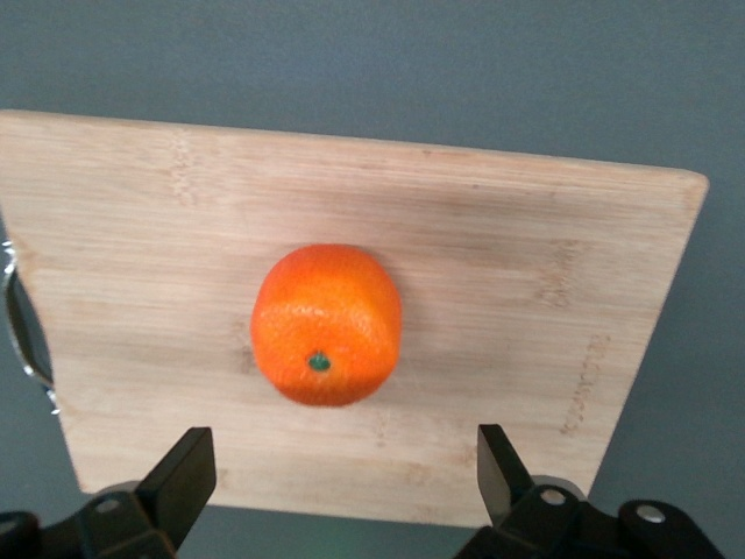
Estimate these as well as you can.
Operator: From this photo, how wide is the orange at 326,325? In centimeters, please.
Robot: Roughly 6 centimeters
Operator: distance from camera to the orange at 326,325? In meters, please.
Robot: Roughly 0.18 meters
